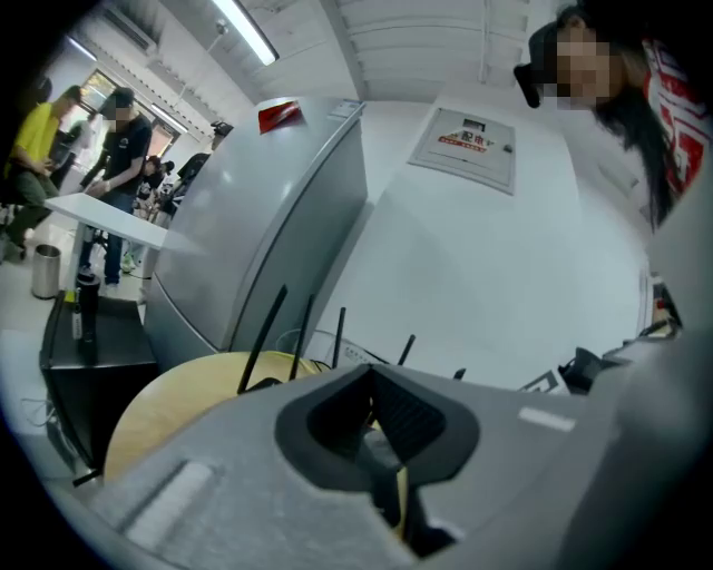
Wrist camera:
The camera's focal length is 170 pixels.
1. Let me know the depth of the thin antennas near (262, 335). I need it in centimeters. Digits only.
22.2
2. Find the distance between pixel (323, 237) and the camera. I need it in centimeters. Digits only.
61.7
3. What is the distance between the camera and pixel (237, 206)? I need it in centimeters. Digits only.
35.6
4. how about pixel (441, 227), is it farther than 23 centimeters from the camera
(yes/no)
yes
